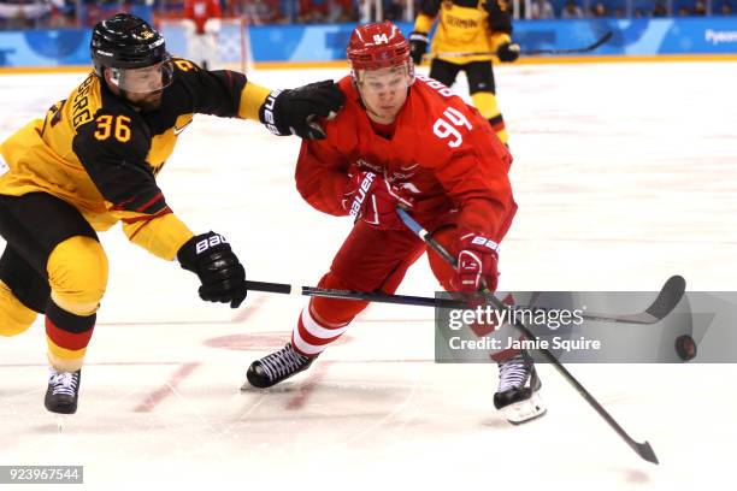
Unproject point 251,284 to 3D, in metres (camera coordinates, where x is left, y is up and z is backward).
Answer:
(0.27, -0.09, -5.68)

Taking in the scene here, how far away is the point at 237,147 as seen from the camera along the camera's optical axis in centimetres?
1579

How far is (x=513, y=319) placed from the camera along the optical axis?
5.52m

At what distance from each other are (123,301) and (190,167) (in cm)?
608

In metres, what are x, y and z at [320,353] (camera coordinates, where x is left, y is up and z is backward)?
(0.13, -0.29, -6.67)

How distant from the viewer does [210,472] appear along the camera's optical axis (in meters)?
5.15

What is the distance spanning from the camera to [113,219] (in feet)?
20.5

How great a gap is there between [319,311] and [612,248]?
328 cm

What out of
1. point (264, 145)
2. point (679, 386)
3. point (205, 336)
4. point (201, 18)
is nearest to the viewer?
point (679, 386)

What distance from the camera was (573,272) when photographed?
28.2ft

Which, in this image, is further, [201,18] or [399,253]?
[201,18]

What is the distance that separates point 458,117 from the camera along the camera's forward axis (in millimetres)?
5703

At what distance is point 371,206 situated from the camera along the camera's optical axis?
5.89 metres

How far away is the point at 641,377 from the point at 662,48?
21514mm

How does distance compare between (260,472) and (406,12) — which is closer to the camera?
(260,472)

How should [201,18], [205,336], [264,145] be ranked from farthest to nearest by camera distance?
[201,18] → [264,145] → [205,336]

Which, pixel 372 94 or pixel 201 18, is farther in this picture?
pixel 201 18

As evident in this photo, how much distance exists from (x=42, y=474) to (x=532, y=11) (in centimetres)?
2335

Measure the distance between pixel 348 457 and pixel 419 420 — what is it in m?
0.54

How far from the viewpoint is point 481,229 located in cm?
548

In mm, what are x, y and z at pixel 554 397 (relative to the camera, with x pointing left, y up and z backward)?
(-452, -370, -6035)

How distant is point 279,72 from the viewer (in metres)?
26.8

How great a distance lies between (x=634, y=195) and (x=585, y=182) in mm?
846
